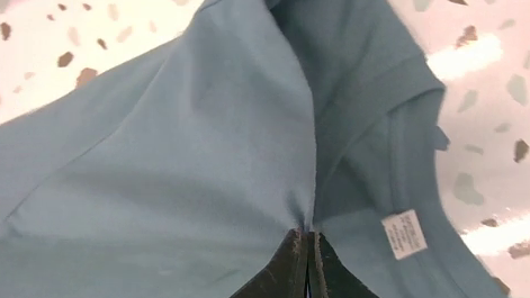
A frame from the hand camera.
From the camera's view, compared with the white label at (404, 231), is the cloth at (149, 190) right or left? Answer in JSON. Answer: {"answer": "left"}
Check this for me: is the white label at (404, 231) narrower than 0.84 cm? Answer in JSON. Answer: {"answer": false}
